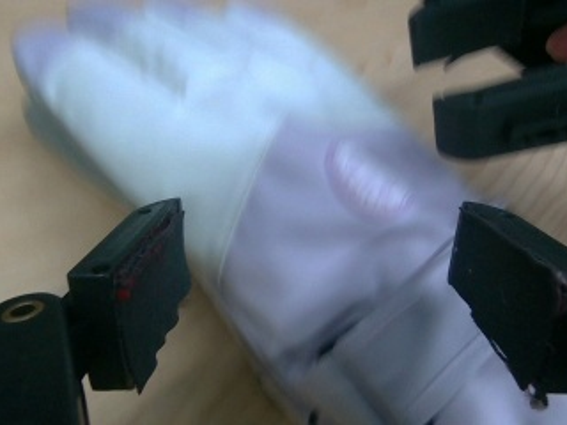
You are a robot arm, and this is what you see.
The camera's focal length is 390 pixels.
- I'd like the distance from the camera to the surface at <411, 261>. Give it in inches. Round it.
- Somewhere near 4 inches.
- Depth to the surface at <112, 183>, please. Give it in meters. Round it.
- Estimated at 0.12 meters.
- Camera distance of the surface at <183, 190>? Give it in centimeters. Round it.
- About 11 centimeters from the camera.
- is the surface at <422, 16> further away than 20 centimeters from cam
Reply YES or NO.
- NO
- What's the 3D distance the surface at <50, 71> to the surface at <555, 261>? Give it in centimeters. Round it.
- About 15 centimeters apart.
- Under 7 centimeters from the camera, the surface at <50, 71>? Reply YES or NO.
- NO
